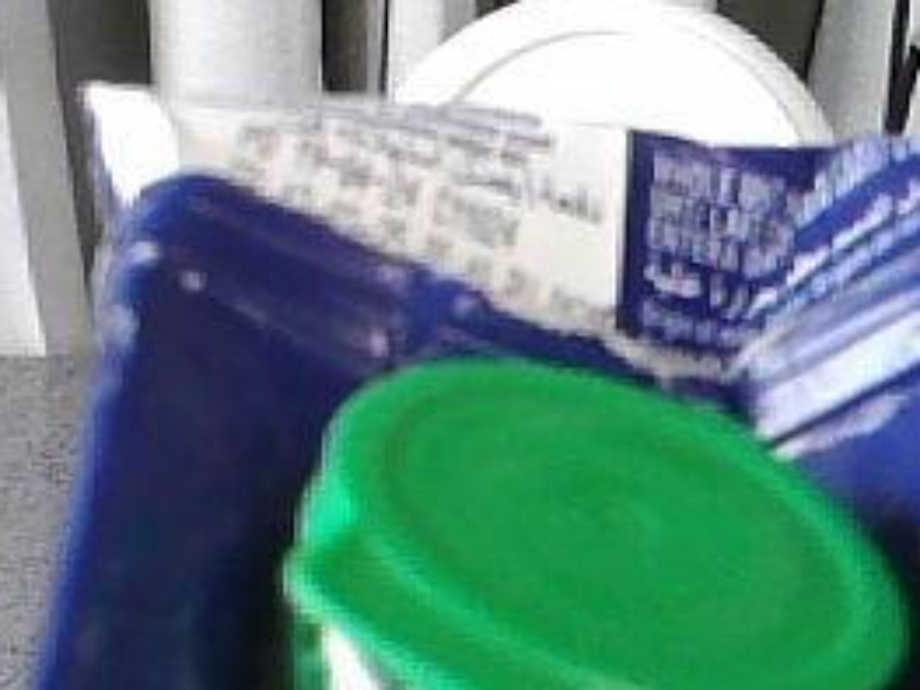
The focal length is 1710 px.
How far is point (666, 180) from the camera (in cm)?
11.8
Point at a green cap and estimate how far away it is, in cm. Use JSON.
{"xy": [575, 562], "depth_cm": 8.2}
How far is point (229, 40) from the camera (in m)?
0.483
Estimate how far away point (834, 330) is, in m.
0.108
